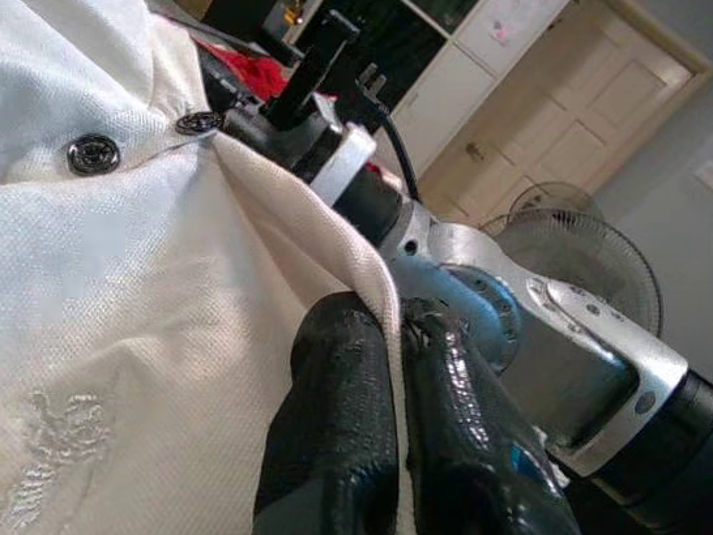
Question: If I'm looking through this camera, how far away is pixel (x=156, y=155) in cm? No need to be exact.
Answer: 12 cm

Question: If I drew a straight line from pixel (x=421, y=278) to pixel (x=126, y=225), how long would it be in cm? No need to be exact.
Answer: 13 cm

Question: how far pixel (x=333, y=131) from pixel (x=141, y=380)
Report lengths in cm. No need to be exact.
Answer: 14 cm

